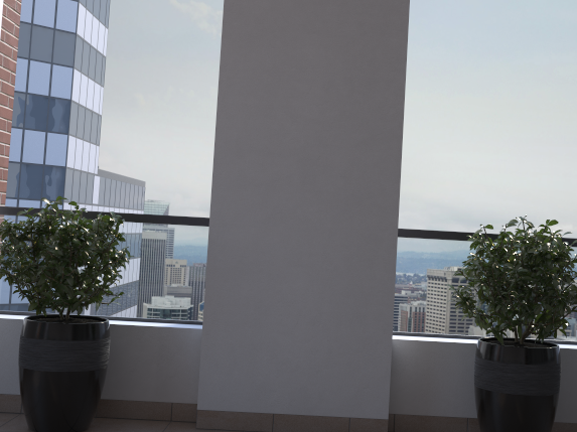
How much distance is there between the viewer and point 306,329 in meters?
4.73

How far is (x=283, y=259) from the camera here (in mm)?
4748

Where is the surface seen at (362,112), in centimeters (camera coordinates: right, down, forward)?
(39, -56, 474)

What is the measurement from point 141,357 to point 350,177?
1.49 m

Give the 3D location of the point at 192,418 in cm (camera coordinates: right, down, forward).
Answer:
(-51, 109, 490)

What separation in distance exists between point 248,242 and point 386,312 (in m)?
0.82

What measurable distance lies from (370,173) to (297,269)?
636mm

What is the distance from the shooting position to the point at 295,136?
475 cm

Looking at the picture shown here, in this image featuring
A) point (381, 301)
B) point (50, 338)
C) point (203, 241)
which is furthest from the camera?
point (203, 241)

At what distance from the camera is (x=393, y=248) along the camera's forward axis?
4726mm

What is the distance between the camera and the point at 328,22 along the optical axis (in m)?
4.76

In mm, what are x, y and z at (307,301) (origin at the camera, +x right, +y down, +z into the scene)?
(103, 450, 4740)

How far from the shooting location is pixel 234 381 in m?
4.75

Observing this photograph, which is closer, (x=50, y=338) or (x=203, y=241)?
(x=50, y=338)

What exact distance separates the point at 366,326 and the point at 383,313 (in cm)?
11

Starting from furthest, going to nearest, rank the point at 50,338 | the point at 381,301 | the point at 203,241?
the point at 203,241 > the point at 381,301 > the point at 50,338

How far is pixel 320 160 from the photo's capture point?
4750 mm

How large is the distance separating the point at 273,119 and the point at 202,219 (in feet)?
2.44

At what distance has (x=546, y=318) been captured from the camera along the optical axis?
4.61 m

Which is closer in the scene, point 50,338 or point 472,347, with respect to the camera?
point 50,338

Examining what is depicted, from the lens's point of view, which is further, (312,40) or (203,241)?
(203,241)

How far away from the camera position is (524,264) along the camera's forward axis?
4.38 meters

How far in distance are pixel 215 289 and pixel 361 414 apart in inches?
39.5
